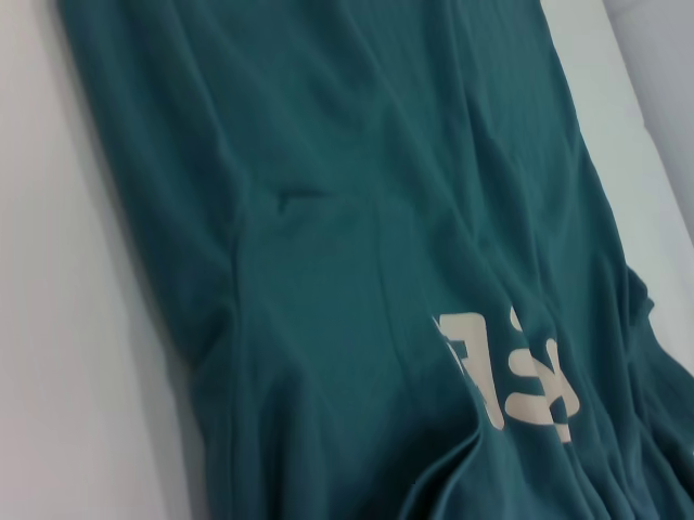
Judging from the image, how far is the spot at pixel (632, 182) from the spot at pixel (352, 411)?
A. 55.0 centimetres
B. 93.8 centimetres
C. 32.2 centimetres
A
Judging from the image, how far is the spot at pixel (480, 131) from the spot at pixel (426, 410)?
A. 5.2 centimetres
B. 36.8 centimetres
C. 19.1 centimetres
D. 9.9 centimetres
C
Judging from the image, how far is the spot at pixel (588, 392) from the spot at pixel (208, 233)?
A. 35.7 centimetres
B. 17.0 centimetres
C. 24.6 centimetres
C
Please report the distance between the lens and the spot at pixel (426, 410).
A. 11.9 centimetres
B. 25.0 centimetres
B
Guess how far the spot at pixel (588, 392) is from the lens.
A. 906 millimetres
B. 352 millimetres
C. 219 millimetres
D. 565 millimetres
B
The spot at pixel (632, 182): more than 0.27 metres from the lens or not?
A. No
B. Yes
B
